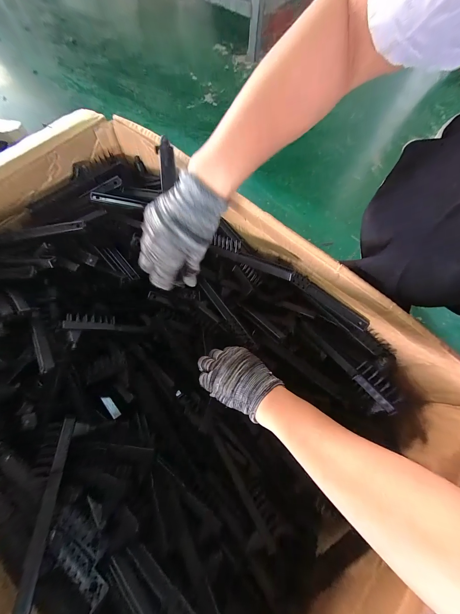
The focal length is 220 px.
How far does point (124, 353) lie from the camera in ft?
1.253

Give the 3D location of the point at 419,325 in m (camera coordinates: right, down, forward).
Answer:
(0.228, 0.022, 0.268)

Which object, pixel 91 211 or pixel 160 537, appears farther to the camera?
pixel 91 211

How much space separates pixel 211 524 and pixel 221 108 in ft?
3.759

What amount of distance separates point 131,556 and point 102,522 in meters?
0.050

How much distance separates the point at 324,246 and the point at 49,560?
750 mm

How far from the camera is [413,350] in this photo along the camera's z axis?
304 mm

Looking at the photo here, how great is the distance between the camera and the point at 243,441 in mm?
383

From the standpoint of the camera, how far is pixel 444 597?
0.128 m

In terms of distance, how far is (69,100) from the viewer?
82.7 cm

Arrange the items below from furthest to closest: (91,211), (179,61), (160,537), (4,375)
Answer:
1. (179,61)
2. (91,211)
3. (4,375)
4. (160,537)

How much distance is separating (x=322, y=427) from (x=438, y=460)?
0.192m

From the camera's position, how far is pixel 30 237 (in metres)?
0.357

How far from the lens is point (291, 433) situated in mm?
224

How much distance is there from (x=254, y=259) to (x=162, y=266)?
18.2cm

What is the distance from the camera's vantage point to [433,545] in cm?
13.6

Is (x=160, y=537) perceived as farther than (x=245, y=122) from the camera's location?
Yes

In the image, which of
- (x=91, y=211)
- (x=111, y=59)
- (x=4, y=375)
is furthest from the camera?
(x=111, y=59)

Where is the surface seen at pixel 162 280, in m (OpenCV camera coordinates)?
(-0.078, -0.031, 0.259)

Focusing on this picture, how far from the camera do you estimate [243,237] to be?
440mm

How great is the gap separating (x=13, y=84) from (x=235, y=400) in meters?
1.431

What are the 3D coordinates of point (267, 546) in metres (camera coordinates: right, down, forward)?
(0.051, 0.321, 0.300)

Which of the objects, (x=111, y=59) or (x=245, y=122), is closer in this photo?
(x=245, y=122)
